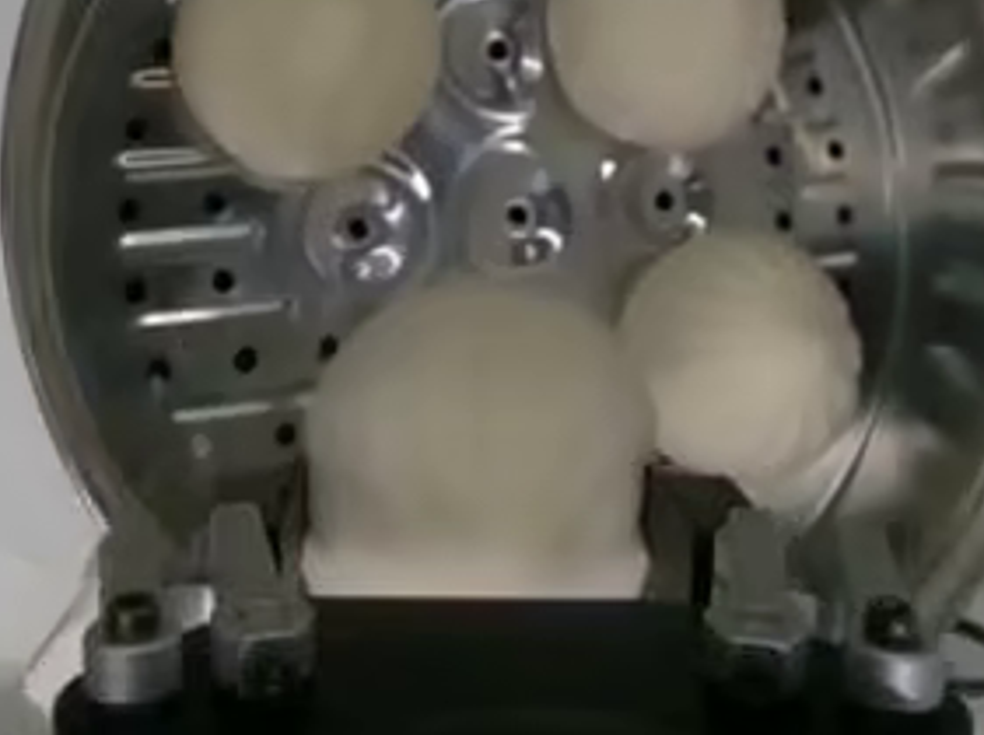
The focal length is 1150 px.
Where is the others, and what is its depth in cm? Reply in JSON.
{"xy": [306, 43], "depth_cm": 31.4}
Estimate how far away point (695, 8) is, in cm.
34.2
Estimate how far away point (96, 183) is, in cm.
31.9
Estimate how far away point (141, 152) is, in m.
0.327
